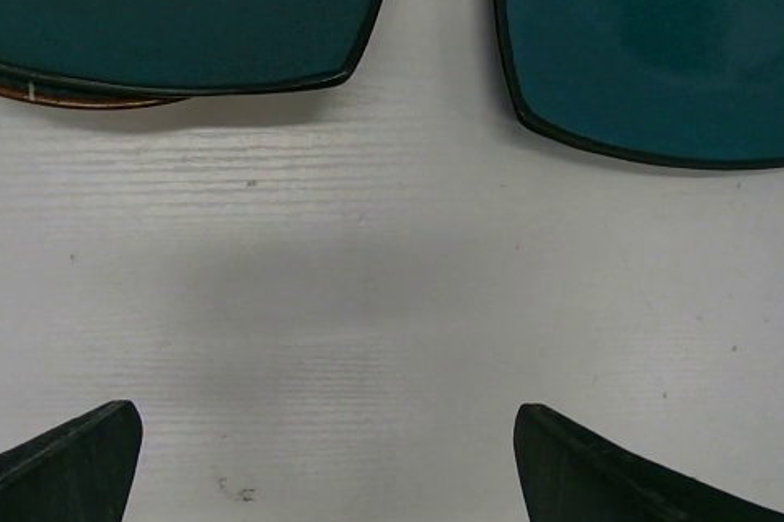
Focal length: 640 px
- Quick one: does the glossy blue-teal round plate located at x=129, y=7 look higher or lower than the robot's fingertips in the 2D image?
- Higher
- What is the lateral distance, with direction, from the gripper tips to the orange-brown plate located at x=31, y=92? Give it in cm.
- Left 9 cm
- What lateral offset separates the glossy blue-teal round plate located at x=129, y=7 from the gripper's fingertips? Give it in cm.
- Left 6 cm
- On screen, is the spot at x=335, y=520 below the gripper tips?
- Yes
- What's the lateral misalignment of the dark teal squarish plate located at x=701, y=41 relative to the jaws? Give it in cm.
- Right 14 cm
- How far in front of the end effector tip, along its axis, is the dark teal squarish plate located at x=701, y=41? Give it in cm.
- 16 cm
